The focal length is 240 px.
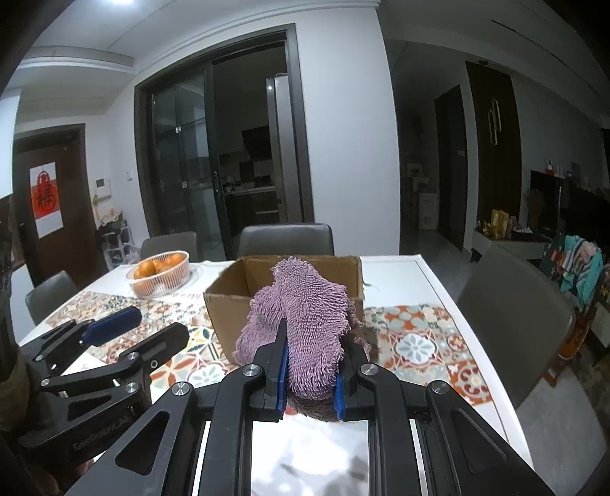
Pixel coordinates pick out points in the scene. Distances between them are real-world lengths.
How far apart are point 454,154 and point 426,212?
1051 mm

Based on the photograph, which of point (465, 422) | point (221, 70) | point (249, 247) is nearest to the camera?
point (465, 422)

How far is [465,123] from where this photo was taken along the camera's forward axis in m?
1.859

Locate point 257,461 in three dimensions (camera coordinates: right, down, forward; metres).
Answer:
(-0.064, 0.250, 0.212)

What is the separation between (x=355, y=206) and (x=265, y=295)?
1.463 metres

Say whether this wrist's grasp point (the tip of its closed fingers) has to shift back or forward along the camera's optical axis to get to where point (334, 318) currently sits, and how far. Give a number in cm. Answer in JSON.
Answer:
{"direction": "back", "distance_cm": 2.6}

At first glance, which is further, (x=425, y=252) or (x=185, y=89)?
(x=425, y=252)

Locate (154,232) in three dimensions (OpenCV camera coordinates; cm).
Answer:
(-145.3, -29.1, 187.0)

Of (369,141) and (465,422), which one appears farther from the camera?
(369,141)

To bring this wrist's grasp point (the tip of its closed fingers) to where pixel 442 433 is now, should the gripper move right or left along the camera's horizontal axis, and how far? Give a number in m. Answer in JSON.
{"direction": "right", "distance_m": 0.039}

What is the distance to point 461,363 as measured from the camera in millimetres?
315

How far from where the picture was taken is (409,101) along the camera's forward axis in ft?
9.153

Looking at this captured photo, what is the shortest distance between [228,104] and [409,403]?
4170 mm

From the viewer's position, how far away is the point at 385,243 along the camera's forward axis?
5.127 ft

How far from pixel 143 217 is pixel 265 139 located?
2315mm

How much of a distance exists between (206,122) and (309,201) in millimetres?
1048

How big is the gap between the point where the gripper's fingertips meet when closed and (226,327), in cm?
25.2

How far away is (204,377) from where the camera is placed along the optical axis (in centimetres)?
35.0

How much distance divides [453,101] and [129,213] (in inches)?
151.96

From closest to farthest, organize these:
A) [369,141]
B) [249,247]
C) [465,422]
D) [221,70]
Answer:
[465,422], [249,247], [369,141], [221,70]

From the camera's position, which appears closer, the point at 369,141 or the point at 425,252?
the point at 369,141

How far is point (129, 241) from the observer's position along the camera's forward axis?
1.825 metres

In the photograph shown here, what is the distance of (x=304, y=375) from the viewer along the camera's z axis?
0.280 feet

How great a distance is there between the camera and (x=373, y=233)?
155.0 centimetres

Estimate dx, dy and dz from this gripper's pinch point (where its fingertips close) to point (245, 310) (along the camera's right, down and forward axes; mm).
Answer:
(-88, 30, 184)

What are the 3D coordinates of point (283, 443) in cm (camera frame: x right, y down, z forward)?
(-3.2, 23.5, 23.9)

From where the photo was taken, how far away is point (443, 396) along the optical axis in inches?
2.41
